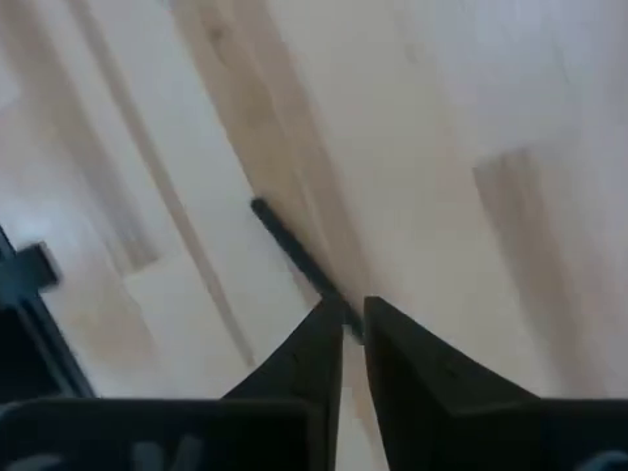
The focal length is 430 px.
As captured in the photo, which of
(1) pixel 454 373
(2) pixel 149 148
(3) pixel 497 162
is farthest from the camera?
(2) pixel 149 148

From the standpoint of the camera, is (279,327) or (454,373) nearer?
(454,373)

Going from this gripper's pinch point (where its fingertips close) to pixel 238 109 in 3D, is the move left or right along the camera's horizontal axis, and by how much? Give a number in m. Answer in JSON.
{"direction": "left", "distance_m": 0.042}

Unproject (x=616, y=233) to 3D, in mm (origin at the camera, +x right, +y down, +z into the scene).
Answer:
(117, -1, 164)

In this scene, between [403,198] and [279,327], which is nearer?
[403,198]

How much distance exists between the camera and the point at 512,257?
174mm

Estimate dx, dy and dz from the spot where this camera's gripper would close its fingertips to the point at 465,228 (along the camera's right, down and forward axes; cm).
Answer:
(5.2, -2.2, 6.6)

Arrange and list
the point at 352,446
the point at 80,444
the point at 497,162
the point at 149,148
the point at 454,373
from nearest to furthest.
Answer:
the point at 80,444 → the point at 454,373 → the point at 497,162 → the point at 149,148 → the point at 352,446

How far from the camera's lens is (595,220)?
0.164 metres

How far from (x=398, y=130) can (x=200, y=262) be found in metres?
0.109

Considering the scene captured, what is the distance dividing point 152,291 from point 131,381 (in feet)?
0.194

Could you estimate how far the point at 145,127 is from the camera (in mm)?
191

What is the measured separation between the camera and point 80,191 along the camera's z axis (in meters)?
0.207

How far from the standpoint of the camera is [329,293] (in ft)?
0.634

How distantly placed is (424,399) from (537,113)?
0.136 m

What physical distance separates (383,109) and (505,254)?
0.253ft

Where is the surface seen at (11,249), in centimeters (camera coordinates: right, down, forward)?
(-16.1, 0.7, 22.3)

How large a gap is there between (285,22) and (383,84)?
46 mm

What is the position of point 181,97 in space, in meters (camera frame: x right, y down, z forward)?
(-0.058, -0.060, 0.184)

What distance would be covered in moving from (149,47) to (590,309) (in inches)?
8.44

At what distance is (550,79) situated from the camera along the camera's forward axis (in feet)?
0.508

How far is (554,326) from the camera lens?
17.8 centimetres

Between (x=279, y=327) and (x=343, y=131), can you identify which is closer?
(x=343, y=131)

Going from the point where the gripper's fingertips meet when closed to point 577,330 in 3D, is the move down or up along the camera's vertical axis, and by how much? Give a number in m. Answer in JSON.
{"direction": "down", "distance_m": 0.020}

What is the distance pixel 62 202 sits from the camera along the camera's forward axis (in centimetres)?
21.0

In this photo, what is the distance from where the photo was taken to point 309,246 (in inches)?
7.49

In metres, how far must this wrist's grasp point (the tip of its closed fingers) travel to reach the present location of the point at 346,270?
0.081
